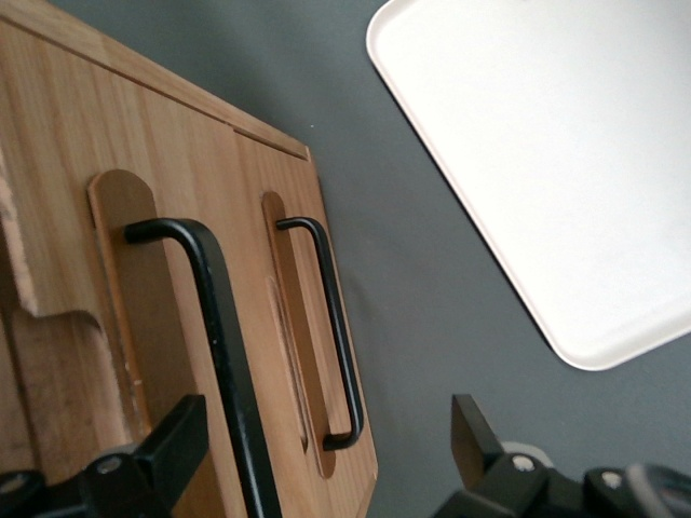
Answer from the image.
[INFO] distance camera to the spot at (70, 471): 11.8 centimetres
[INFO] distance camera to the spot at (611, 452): 38.1 centimetres
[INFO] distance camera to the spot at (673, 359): 36.2 centimetres
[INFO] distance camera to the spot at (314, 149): 42.4 centimetres
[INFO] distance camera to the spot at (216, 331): 14.4 centimetres
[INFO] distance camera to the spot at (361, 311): 42.9 centimetres
